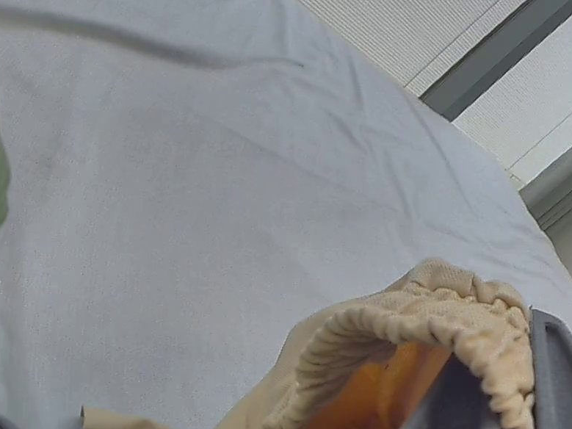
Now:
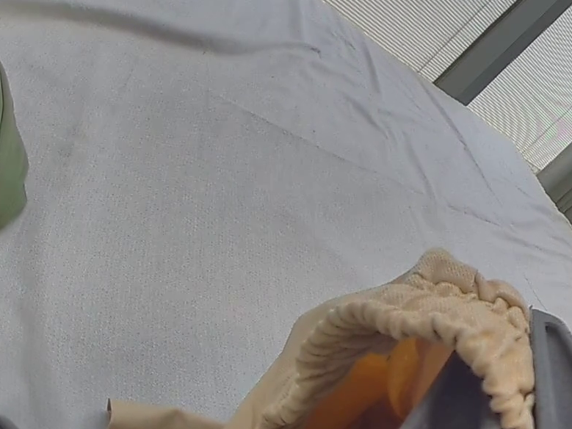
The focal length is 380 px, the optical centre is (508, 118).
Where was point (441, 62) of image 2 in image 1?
[428, 76]
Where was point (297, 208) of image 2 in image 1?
[271, 226]
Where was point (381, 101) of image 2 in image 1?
[363, 117]
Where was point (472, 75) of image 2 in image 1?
[458, 91]
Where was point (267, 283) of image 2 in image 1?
[237, 301]
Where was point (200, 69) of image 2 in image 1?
[182, 83]
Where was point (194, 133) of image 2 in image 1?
[173, 148]
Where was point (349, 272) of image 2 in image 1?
[319, 291]
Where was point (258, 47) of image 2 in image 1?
[242, 61]
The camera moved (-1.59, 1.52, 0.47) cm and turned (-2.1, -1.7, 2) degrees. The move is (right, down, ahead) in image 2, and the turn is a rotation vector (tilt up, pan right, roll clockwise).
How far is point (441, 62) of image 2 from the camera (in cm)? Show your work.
Same point in image 1: (428, 76)
Lens distortion: small
With the camera's turn undone = (428, 76) rotated by (2.1, 1.7, -2) degrees = (438, 65)
Shift in x = 438 - 441 = -3 px, too small to triangulate
Depth by eye ≈ 148.4 cm
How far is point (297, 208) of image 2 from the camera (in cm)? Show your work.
Same point in image 1: (271, 226)
Lens distortion: too large to triangulate
Depth by eye ≈ 35.2 cm
